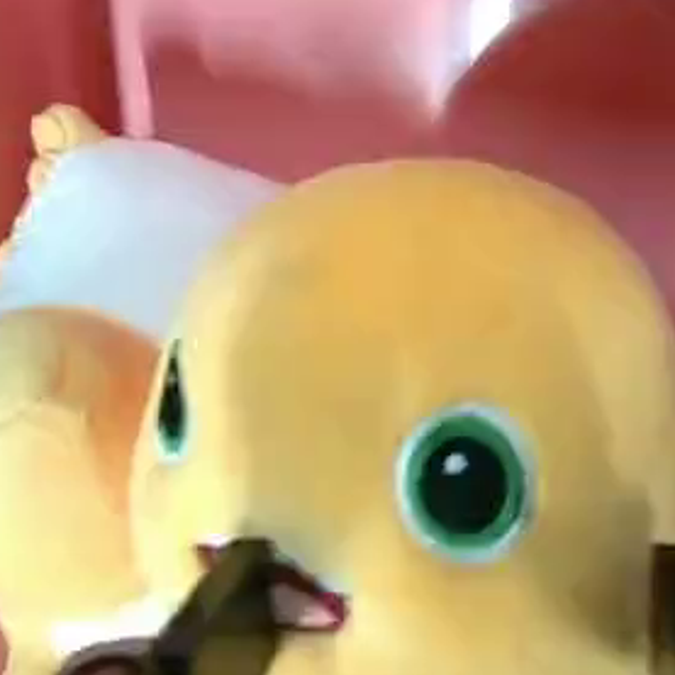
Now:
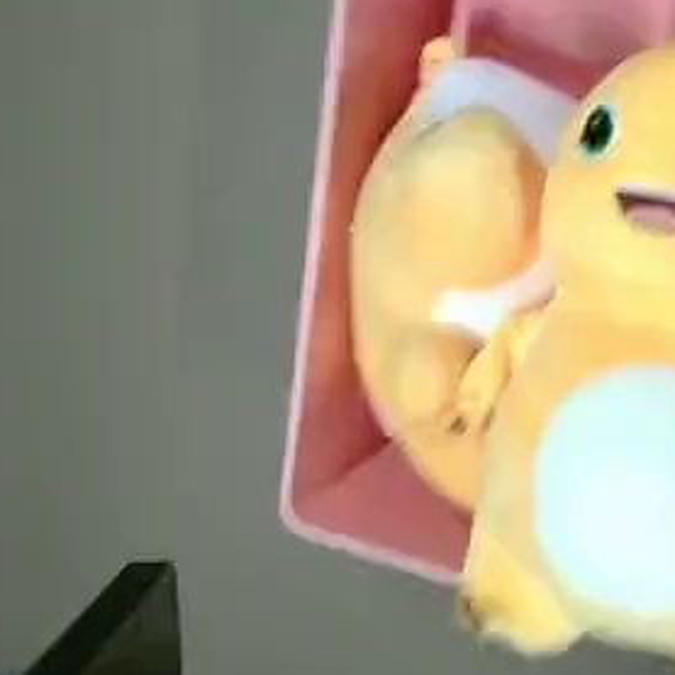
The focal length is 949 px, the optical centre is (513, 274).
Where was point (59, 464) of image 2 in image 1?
out of view
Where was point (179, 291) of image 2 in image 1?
out of view
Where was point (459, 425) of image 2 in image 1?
out of view
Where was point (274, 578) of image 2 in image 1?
out of view
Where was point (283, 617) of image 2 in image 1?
out of view
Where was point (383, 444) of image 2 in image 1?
hidden
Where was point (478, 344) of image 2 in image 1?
out of view
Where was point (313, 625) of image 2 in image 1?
out of view
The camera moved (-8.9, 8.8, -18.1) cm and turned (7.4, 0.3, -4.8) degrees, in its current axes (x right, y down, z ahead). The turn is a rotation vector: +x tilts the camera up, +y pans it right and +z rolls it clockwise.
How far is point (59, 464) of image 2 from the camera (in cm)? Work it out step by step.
Same point in image 1: out of view, so can't triangulate
Depth ~ 63.3 cm
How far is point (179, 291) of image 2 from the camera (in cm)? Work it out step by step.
Same point in image 1: out of view, so can't triangulate
Depth ~ 57.0 cm
